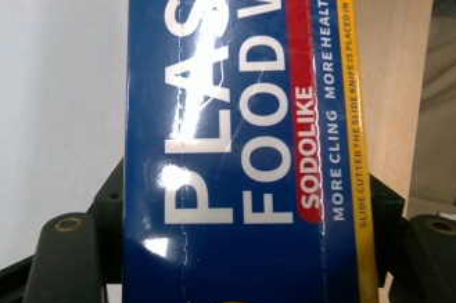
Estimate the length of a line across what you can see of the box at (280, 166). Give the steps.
True span ≈ 6.0 cm
Opposite edges: (125, 166), (367, 166)
Span in pixels = 367 − 125 = 242 px
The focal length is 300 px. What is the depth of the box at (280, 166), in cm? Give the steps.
Depth = focal length × true span / span in pixels = 300 × 6.0 / 242 = 7.4 cm
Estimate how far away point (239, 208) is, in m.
0.07
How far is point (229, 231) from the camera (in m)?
0.07
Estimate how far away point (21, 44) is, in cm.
16.5
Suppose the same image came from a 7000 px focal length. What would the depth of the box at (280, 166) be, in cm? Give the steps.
Depth = focal length × true span / span in pixels = 7000 × 6.0 / 242 = 173.6 cm
